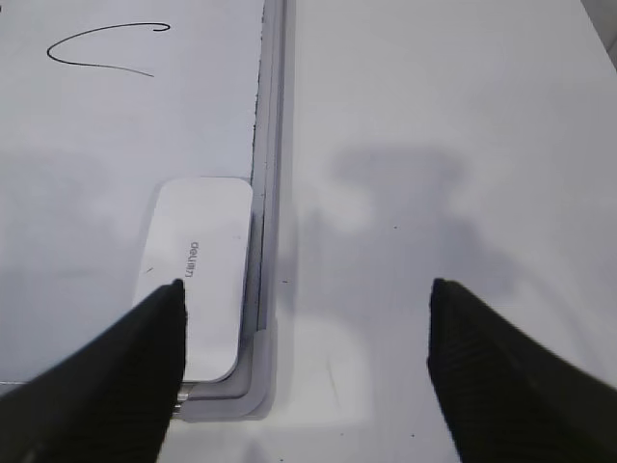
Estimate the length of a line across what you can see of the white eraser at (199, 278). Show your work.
Real span ≈ 6.0 cm
Opposite edges: (140, 273), (244, 282)
Apparent span = sqrt((244 - 140)^2 + (282 - 273)^2) = 104 px
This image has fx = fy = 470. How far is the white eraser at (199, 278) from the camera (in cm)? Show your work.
Depth = focal length * real span / apparent span = 470 * 6.0 / 104 = 27.1 cm
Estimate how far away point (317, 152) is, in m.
0.37
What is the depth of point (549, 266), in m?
0.33
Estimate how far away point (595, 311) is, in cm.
31.0
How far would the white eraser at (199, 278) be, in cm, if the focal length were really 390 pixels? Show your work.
Depth = focal length * real span / apparent span = 390 * 6.0 / 104 = 22.5 cm
